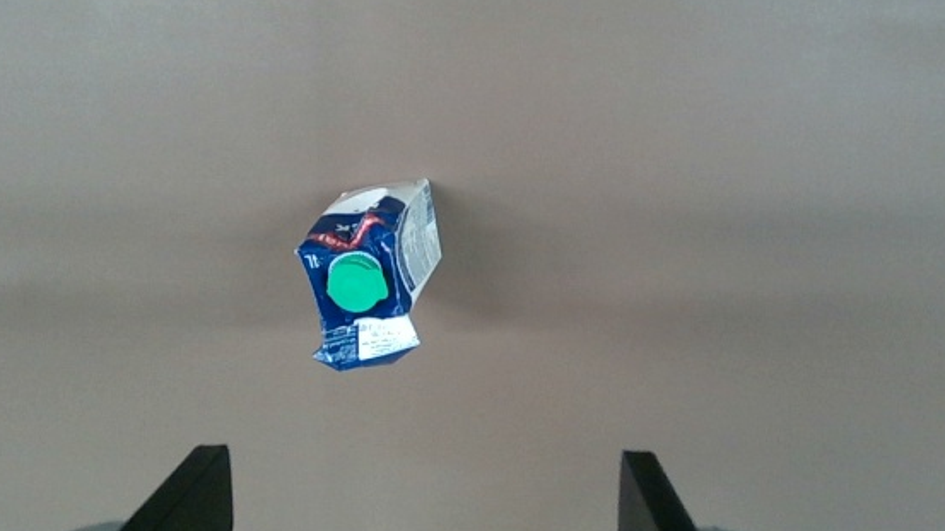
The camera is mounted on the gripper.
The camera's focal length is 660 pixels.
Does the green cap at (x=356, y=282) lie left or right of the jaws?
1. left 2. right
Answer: 1
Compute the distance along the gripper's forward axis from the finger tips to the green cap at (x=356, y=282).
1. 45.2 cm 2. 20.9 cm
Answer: 2
